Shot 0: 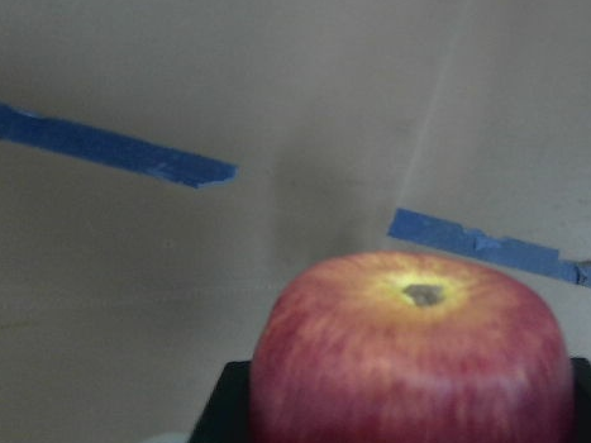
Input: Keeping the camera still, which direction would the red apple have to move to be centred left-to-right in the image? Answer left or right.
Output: left
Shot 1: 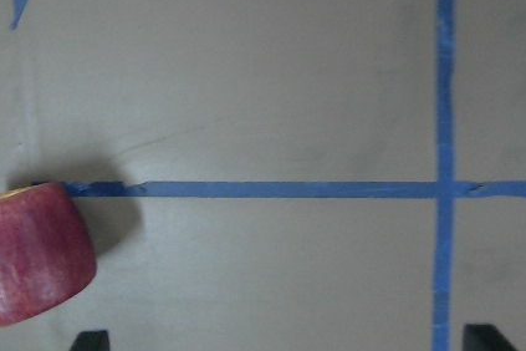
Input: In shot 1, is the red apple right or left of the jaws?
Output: left
